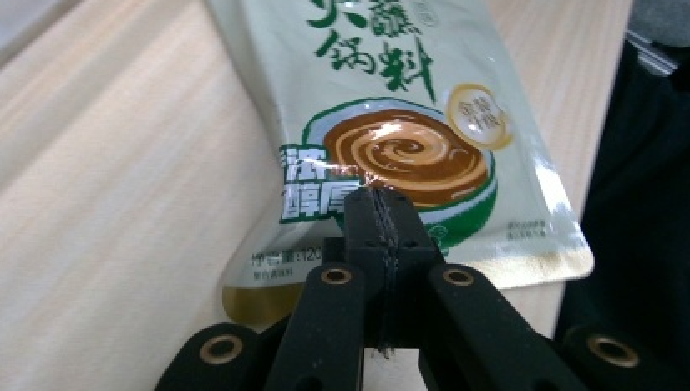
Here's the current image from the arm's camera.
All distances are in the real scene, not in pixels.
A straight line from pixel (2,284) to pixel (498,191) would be 15.5 cm long.
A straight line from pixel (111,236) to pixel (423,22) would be 14.2 cm long.
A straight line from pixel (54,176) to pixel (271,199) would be 6.9 cm long.
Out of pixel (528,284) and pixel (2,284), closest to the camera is pixel (2,284).
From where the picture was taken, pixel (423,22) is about 15.2 cm away.
